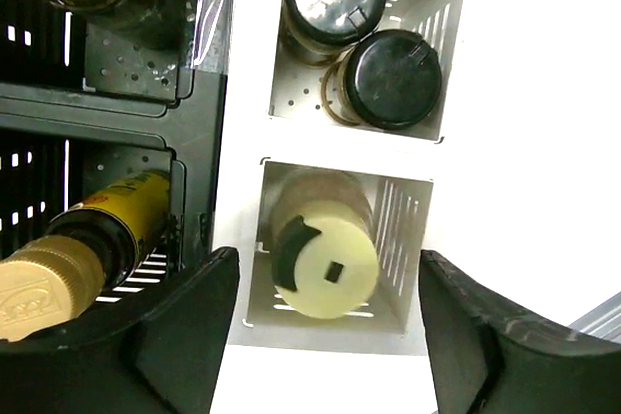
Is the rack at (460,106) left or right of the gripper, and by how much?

Roughly 5.6 centimetres to the right.

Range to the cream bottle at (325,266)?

18.2 centimetres from the camera.

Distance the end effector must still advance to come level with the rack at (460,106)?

7.0 centimetres or so.

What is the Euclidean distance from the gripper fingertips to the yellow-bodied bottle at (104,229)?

roughly 9.0 centimetres

